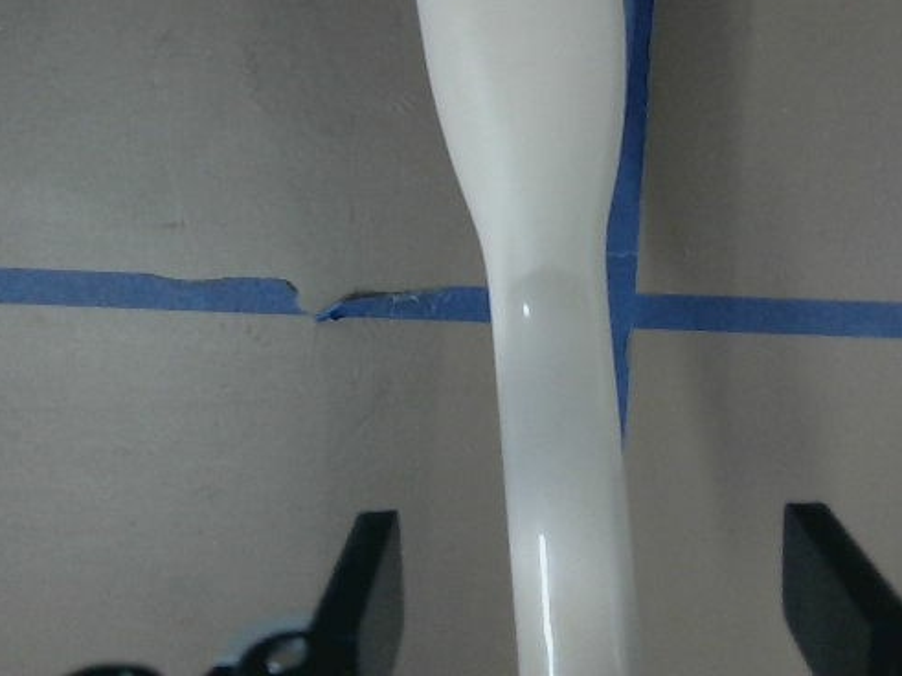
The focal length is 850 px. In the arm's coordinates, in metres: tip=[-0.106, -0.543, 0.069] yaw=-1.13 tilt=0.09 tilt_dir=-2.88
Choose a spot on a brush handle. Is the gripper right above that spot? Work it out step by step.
Brush handle: pixel (522, 70)
Where the gripper would land: (589, 545)
Error right in the image: about -0.011 m
Error up in the image: about 0.088 m
Image right, in the arm's axes = (cos(yaw), sin(yaw)) = (cos(-1.13), sin(-1.13)) = (0.427, -0.904)
Image up, in the arm's axes = (-sin(yaw), cos(yaw)) = (0.904, 0.427)
Move = error right * image right + error up * image up = -0.011 * (0.427, -0.904) + 0.088 * (0.904, 0.427) = (0.075, 0.048) m
Target = tip + move = (-0.106, -0.543) + (0.075, 0.048) = (-0.031, -0.495) m
Distance to move = sqrt(0.075^2 + 0.048^2) = 0.089 m
Lined up (within 0.02 m)? 0.089 >= 0.02, so no
